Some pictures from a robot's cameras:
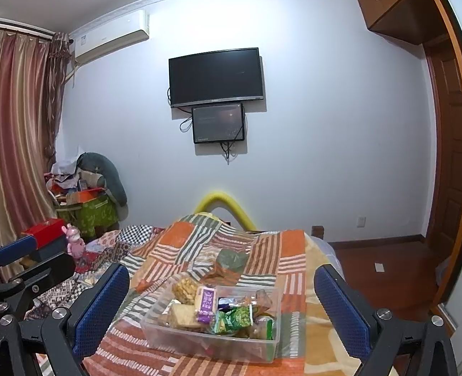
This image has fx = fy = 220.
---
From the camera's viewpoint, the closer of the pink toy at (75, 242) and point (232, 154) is the pink toy at (75, 242).
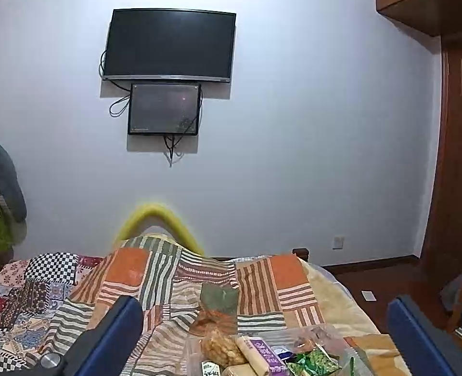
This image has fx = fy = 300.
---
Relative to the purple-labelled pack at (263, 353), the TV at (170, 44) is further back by 3.7 ft.
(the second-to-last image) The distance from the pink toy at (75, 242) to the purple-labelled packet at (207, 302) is 3.5 ft.
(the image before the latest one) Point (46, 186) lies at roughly 5.0 ft from the camera.
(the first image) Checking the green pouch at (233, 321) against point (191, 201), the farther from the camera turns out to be point (191, 201).
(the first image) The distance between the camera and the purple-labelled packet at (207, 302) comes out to 1.2 ft.
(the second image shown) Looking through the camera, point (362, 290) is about 5.9 ft away.
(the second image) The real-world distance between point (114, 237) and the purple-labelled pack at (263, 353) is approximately 5.0 ft.
